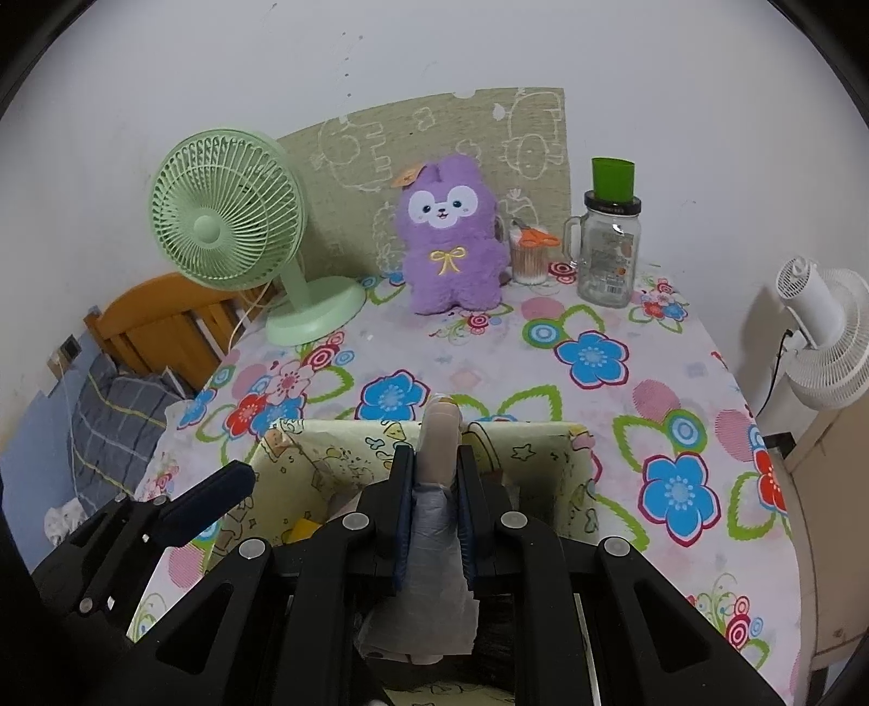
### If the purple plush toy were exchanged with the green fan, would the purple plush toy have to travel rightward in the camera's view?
no

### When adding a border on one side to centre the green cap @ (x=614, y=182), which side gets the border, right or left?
right

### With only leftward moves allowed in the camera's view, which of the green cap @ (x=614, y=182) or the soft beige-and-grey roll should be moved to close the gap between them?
the green cap

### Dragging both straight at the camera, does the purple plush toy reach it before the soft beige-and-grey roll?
no

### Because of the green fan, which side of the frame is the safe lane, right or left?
right

